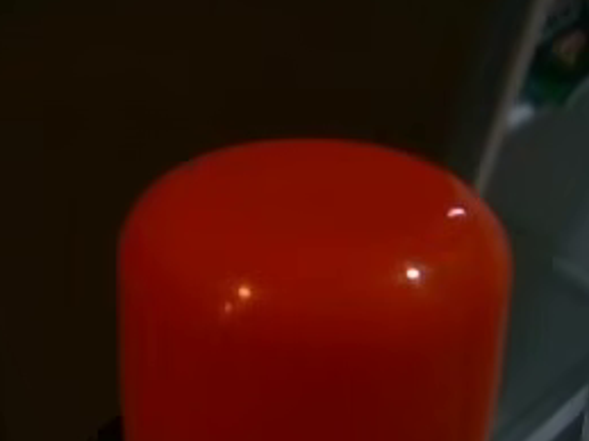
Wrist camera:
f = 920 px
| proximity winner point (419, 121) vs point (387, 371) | point (387, 371) |
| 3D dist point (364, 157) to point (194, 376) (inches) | 1 |
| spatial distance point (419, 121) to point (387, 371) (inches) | 8 |
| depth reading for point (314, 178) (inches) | 3 |
